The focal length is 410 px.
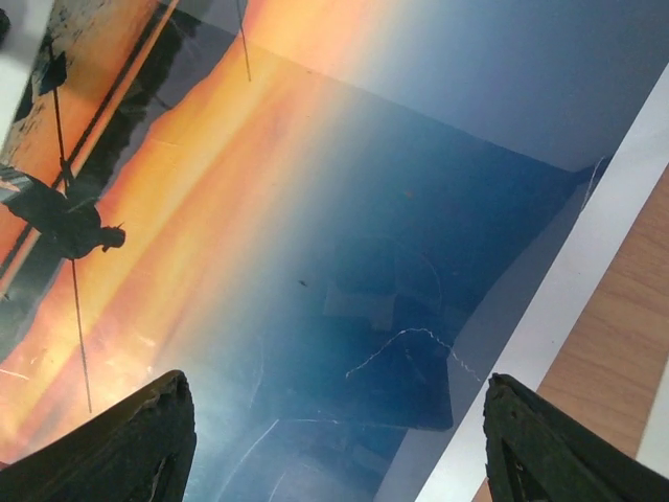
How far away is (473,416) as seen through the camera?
0.141 metres

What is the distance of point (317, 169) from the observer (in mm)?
146

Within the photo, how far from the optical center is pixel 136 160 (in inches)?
5.87

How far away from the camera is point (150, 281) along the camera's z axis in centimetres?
14.7

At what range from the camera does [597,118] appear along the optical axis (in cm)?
14.3

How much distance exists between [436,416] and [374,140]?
99 millimetres

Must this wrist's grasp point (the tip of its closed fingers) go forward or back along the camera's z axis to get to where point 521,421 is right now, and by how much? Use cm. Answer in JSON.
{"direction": "back", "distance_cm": 1.9}

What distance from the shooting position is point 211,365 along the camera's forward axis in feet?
0.477

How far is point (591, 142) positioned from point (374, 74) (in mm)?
80

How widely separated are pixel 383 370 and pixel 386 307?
0.072 ft

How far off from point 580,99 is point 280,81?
0.351 ft

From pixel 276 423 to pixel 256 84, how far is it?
0.122 m

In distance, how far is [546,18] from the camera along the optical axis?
0.145 metres

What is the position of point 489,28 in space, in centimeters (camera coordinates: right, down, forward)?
(5.6, -7.9, 14.5)

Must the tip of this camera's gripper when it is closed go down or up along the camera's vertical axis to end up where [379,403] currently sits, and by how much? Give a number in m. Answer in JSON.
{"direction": "down", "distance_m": 0.021}

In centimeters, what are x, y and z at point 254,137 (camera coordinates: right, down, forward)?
(-2.9, -4.0, 14.7)

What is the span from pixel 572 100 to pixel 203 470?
7.30 inches

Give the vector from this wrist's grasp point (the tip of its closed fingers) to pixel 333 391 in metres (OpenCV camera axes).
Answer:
(-0.002, 0.017, 0.048)

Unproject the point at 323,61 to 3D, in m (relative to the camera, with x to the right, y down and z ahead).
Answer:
(-0.004, -0.068, 0.147)

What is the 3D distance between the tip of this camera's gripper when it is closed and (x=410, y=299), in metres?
0.056

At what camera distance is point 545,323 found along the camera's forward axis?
141 millimetres

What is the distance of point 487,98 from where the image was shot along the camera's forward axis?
145mm
